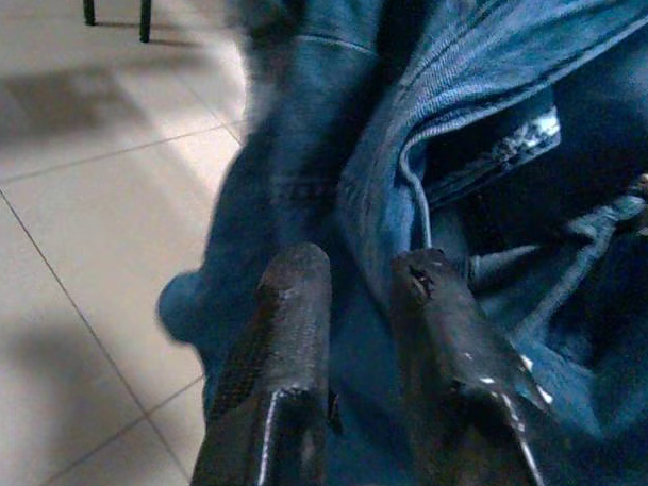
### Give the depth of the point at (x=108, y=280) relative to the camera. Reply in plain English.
826mm.

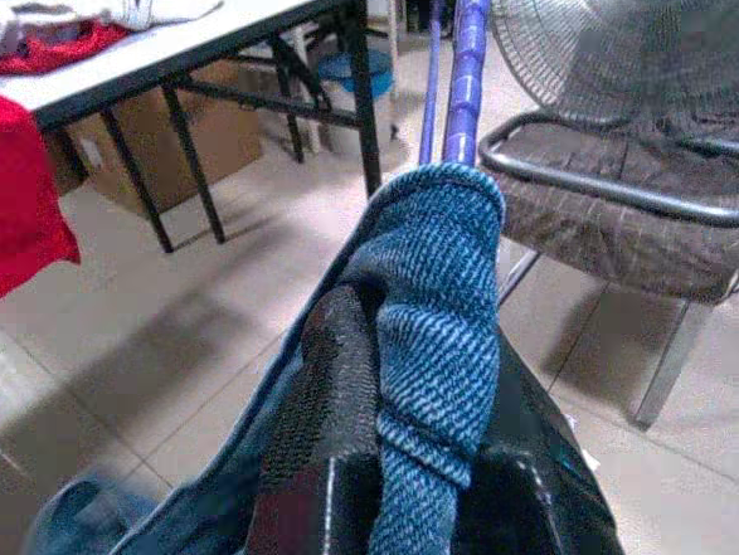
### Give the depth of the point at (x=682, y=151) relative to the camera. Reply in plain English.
855mm.

